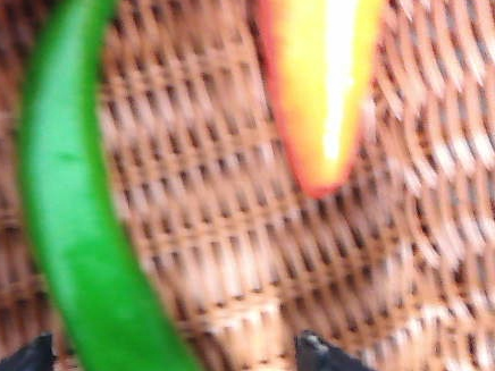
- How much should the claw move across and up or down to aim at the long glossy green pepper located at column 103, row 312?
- 1.6 centimetres left and 1.7 centimetres up.
